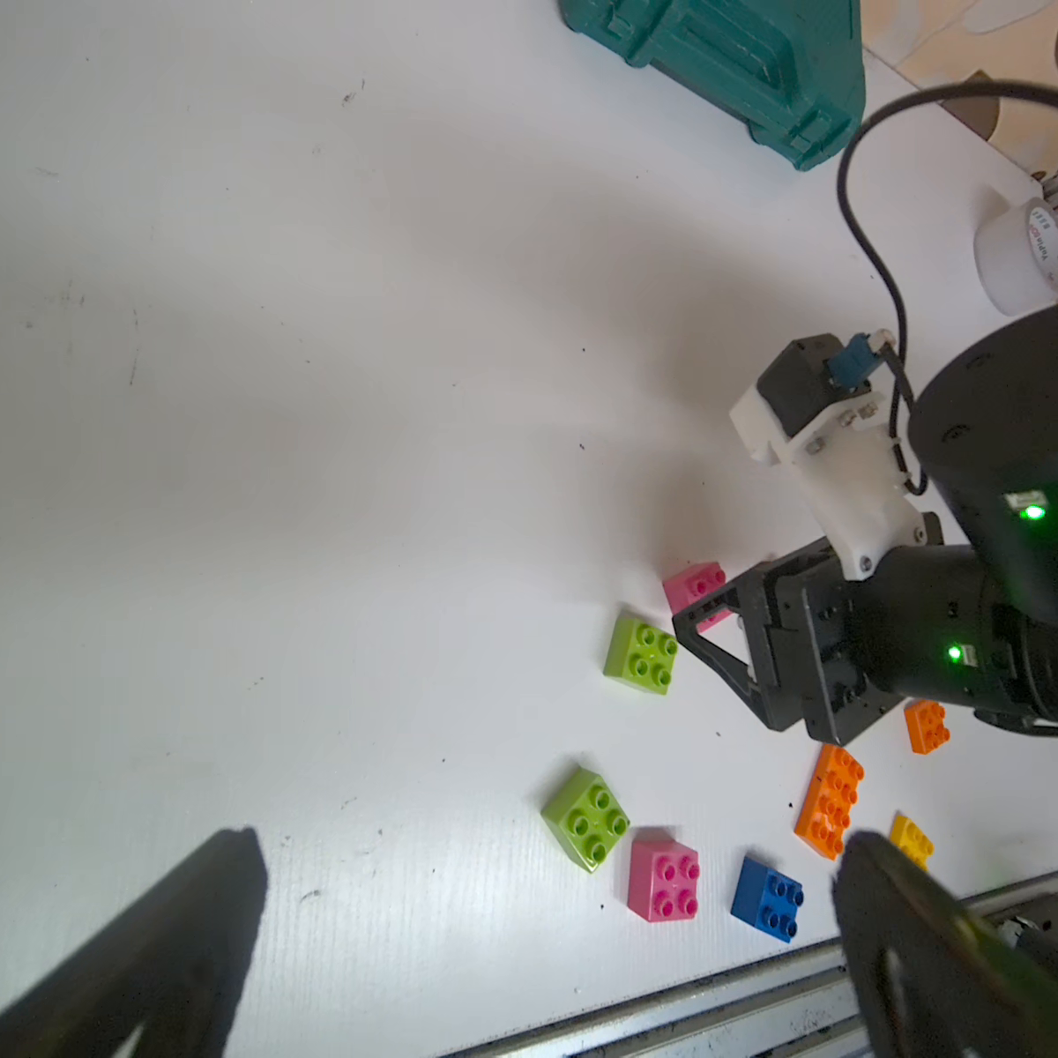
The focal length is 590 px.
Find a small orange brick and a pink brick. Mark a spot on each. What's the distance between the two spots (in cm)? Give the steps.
Small orange brick: pixel (825, 817), depth ≈ 38.3 cm
Pink brick: pixel (660, 861), depth ≈ 31.1 cm
Difference across the image ≈ 12.2 cm
Depth difference = 38.3 - 31.1 = 7.2 cm
Distance = √(difference across the image² + depth difference²) = √(12.2² + 7.2²) = 14.2 cm
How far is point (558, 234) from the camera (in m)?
0.354
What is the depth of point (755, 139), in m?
0.451
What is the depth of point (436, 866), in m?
0.273
